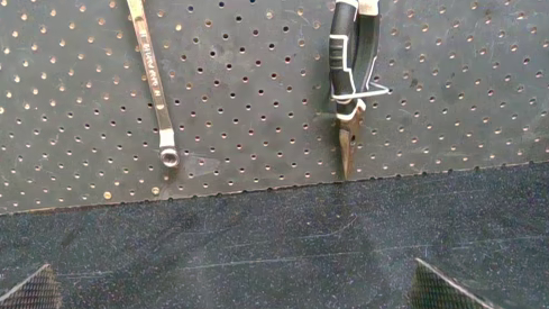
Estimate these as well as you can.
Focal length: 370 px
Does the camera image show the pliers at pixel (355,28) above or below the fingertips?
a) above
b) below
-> a
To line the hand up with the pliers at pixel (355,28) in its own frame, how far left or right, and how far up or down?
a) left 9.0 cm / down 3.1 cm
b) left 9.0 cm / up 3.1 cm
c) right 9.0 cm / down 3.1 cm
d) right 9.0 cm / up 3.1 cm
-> d
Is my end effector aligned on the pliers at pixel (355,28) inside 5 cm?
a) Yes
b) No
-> b
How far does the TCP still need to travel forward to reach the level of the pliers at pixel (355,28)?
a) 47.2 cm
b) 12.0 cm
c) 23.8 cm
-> c
